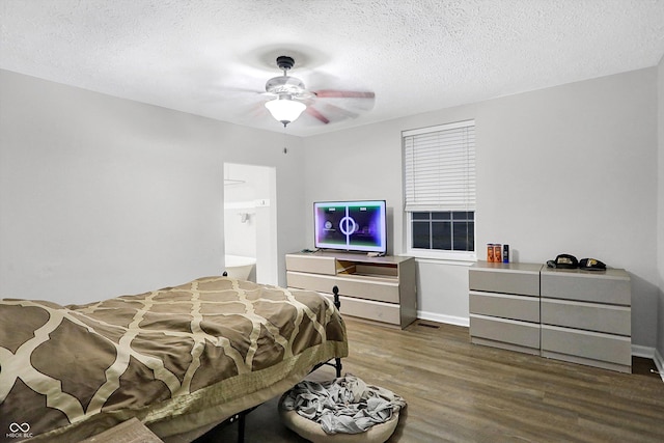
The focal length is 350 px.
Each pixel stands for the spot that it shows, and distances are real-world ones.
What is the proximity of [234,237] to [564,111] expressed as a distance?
5166mm

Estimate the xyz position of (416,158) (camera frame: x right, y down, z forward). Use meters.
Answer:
(1.09, -0.82, 4.55)

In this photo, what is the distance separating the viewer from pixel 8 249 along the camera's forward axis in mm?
2906

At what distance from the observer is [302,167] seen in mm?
5617

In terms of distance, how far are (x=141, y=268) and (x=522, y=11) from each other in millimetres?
3972

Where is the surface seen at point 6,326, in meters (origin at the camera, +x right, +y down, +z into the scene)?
(-1.42, 0.46, 1.54)

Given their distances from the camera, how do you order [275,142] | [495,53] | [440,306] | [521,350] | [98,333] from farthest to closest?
[275,142]
[440,306]
[521,350]
[495,53]
[98,333]

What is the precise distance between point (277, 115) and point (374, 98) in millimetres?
1266

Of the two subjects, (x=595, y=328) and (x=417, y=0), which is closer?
(x=417, y=0)

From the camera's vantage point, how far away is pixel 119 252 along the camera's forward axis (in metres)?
3.58

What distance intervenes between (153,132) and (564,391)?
4485 mm

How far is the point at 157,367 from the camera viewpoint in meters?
1.65

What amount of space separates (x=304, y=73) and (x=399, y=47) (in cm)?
85

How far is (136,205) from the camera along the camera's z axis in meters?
3.71

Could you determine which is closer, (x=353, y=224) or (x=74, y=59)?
(x=74, y=59)

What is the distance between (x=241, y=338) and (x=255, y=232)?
3904mm

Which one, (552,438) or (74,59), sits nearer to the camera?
(552,438)

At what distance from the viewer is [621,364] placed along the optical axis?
2.90 meters

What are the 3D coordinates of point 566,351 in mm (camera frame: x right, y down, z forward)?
(2070, 1142, 3109)

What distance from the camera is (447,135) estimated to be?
14.1 ft

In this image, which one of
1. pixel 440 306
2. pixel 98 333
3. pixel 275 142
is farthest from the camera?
pixel 275 142

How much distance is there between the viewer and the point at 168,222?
3.97 m

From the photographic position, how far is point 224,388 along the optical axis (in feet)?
6.12
